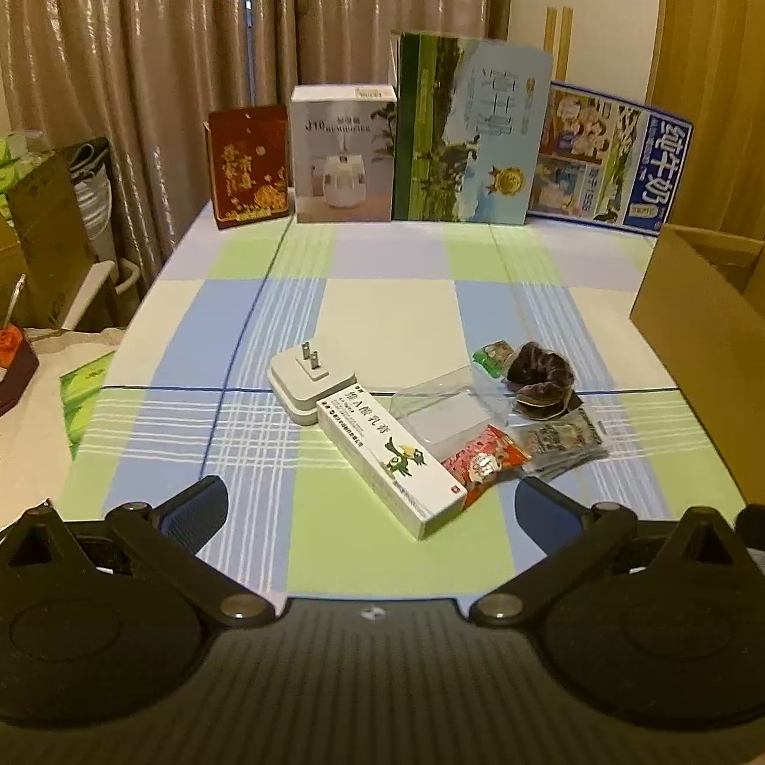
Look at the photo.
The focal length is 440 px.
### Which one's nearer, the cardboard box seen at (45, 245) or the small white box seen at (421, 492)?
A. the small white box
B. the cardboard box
A.

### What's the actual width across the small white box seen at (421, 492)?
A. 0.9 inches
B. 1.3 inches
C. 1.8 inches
C.

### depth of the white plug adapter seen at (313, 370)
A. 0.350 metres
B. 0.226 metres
A.

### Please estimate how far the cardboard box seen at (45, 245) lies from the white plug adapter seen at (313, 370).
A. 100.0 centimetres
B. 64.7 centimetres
A.

